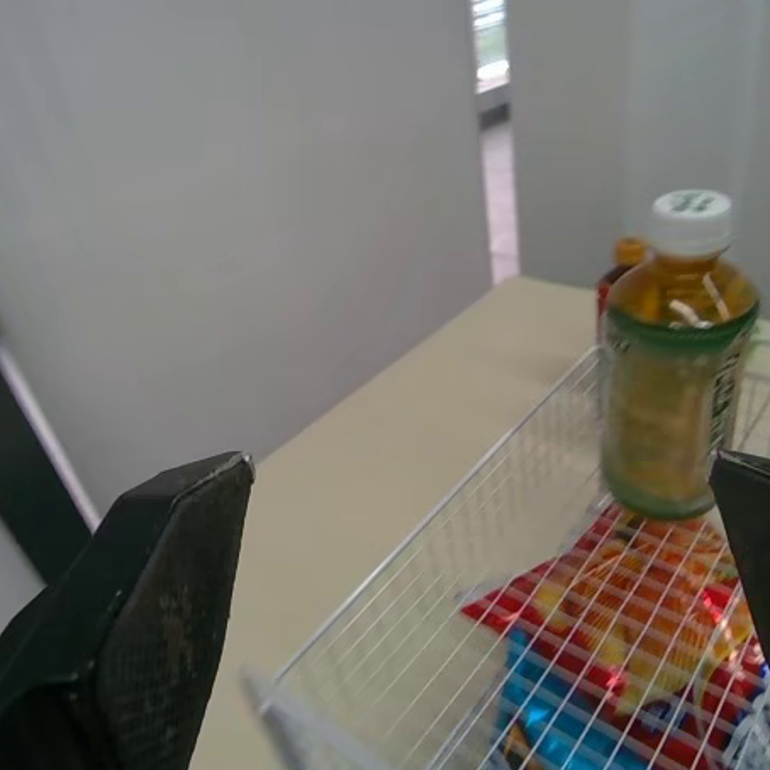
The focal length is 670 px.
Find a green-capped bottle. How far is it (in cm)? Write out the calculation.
Location: (684, 309)
Edges: (608, 339), (739, 366)
Span in pixels = √((739 − 608)² + (366 − 339)²) = 134 px
Physical span ≈ 5.4 cm
Depth = focal length × physical span ÷ span in pixels = 670 × 5.4 ÷ 134 = 27.0 cm
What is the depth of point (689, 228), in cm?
24.1
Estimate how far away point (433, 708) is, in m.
0.41
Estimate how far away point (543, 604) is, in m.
0.36
